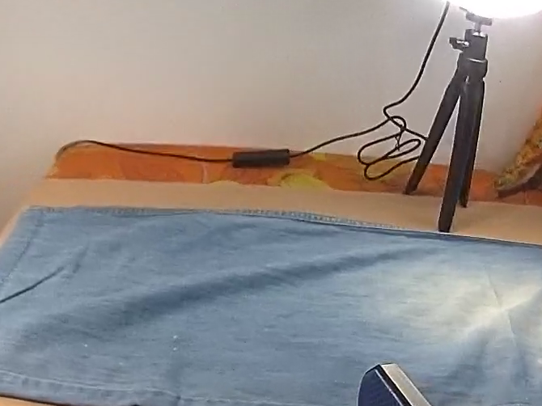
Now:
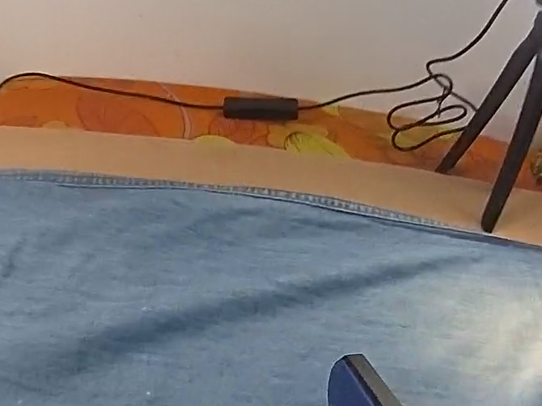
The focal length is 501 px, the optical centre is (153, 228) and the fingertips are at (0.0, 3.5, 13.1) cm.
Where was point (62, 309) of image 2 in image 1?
[114, 290]
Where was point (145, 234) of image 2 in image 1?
[173, 243]
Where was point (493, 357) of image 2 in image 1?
[442, 316]
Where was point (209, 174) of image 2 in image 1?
[220, 202]
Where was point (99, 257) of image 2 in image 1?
[140, 258]
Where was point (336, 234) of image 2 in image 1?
[314, 239]
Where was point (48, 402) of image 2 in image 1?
[105, 345]
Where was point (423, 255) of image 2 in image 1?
[382, 249]
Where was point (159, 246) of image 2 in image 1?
[183, 251]
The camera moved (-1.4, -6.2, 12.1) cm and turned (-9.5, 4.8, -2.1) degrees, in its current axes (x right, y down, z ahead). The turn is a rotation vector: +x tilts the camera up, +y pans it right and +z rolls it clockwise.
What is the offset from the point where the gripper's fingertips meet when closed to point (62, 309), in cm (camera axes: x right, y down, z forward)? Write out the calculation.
In image 1: (114, 290)
Lens distortion: small
Without the rotation = (114, 290) rotated by (9.5, -4.8, 2.1) degrees = (71, 205)
Parallax in y = 205 - 309 = -104 px
Pixels from centre = 205 - 228 = -23 px
Depth = (focal length * move down - pixels from centre * move ahead) / parallax = (501 * (-6.2) - (-23) * 12.1) / (-104) = (-3106.2 - (-278.3)) / (-104) = -2827.9 / (-104) = 27.2 cm
Right of the camera = (x - centre x) * depth / focal length = (62 - 153) * 27.2 / 501 = -4.9 cm
Down from the camera = (y - centre y) * depth / focal length = (309 - 228) * 27.2 / 501 = 4.4 cm
Offset = (right, down, depth) - fingertips = (-4.9, 4.4, 27.2) - (0.0, 3.5, 13.1) = (-4.9, 0.9, 14.1) cm
Between the fingers? no
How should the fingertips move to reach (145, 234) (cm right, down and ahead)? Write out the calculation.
In image 1: (173, 243)
Lens distortion: small
Without the rotation = (173, 243) rotated by (9.5, -4.8, 2.1) degrees = (132, 159)
Parallax in y = 159 - 234 = -75 px
Pixels from centre = 159 - 228 = -69 px
Depth = (focal length * move down - pixels from centre * move ahead) / parallax = (501 * (-6.2) - (-69) * 12.1) / (-75) = (-3106.2 - (-834.9)) / (-75) = -2271.3 / (-75) = 30.3 cm
Right of the camera = (x - centre x) * depth / focal length = (145 - 153) * 30.3 / 501 = -0.5 cm
Down from the camera = (y - centre y) * depth / focal length = (234 - 228) * 30.3 / 501 = 0.4 cm
Offset = (right, down, depth) - fingertips = (-0.5, 0.4, 30.3) - (0.0, 3.5, 13.1) = (-0.5, -3.1, 17.2) cm
Between the fingers? no
